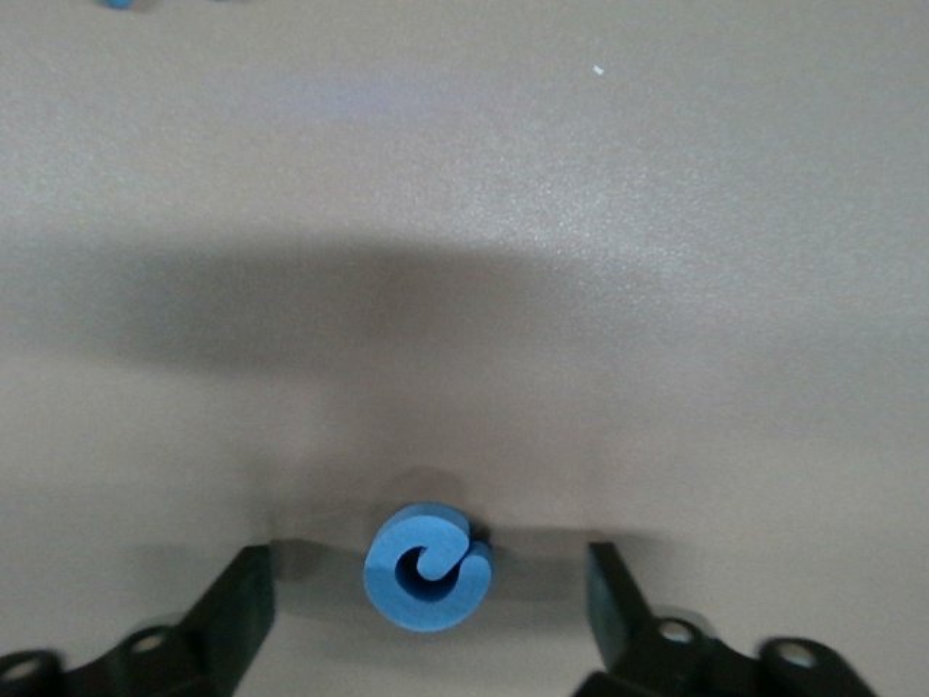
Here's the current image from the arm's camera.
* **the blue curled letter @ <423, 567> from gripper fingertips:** 0.023 m.
